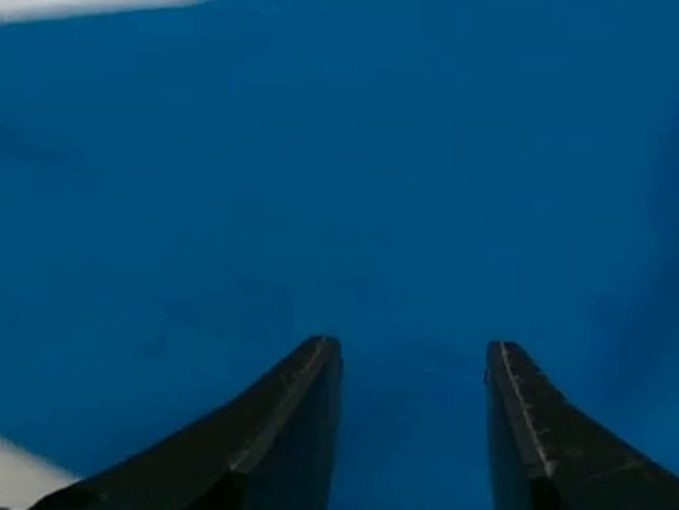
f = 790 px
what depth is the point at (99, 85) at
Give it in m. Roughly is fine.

~0.28 m

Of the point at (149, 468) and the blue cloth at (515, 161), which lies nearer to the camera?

The point at (149, 468)

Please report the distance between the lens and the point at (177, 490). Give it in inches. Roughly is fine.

~3 in

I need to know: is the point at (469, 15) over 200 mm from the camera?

Yes

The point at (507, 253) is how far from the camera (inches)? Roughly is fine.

~12 in

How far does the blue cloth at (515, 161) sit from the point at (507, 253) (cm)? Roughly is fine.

~4 cm

